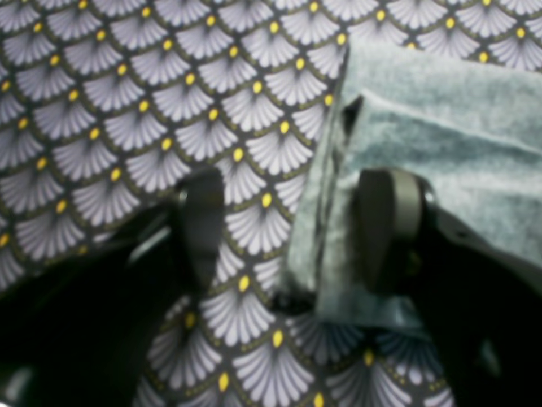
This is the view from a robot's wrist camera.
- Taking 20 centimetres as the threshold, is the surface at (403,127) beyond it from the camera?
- no
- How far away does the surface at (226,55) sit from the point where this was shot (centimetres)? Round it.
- 17 centimetres
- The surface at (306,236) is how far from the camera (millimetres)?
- 126 millimetres
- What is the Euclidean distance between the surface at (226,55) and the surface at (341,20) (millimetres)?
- 69 millimetres
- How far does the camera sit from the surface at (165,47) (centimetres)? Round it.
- 18 centimetres
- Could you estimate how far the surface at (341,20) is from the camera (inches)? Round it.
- 7 inches
